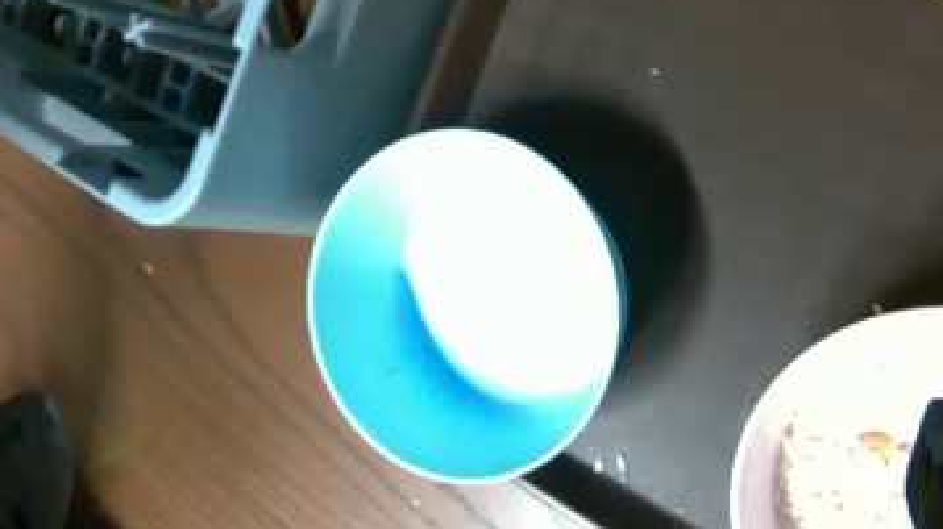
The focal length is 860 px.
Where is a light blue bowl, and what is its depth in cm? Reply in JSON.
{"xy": [464, 377], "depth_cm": 33.5}
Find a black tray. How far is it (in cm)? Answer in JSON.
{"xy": [844, 159], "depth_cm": 28.0}
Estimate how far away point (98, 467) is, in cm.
43.2
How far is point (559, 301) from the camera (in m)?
0.314
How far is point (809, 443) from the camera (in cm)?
25.7
